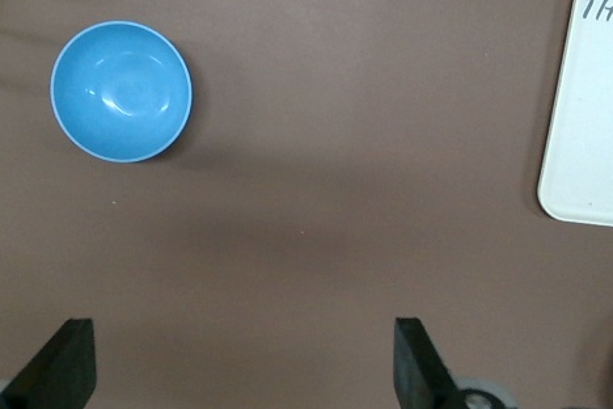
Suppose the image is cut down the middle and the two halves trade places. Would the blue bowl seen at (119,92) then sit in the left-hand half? No.
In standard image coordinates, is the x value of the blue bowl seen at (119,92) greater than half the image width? No.
